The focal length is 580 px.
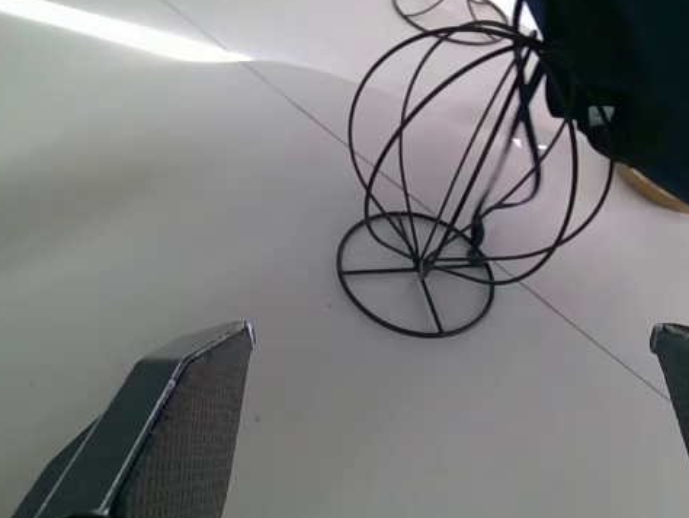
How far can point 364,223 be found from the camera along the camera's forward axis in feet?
1.426

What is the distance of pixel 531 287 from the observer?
0.422 m

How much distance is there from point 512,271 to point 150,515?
0.396m

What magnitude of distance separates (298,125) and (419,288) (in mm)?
187

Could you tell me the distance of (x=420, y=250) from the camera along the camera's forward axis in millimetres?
426

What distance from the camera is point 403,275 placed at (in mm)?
409

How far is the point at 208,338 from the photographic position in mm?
88

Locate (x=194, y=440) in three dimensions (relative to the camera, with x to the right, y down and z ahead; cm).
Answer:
(-2.0, 2.4, 7.5)

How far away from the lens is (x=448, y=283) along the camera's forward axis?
41.0 centimetres

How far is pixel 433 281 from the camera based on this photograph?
16.07 inches

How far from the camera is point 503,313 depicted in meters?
0.402

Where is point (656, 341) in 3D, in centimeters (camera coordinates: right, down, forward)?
(5.8, 1.5, 10.3)

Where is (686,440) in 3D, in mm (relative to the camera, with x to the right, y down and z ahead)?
(57, 30, 90)

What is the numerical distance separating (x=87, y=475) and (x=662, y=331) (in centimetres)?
9.4

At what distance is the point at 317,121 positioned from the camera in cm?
50.6
